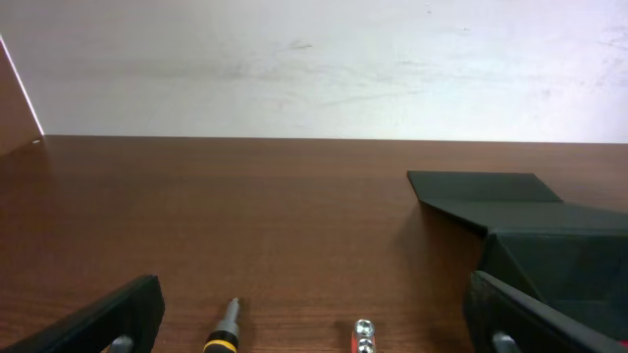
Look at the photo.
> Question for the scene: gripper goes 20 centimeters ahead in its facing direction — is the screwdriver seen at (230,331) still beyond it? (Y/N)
N
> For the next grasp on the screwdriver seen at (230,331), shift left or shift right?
Left
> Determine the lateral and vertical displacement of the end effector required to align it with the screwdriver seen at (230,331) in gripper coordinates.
Left 6.5 centimeters, then down 14.4 centimeters
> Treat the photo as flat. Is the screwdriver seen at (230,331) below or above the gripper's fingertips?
Below
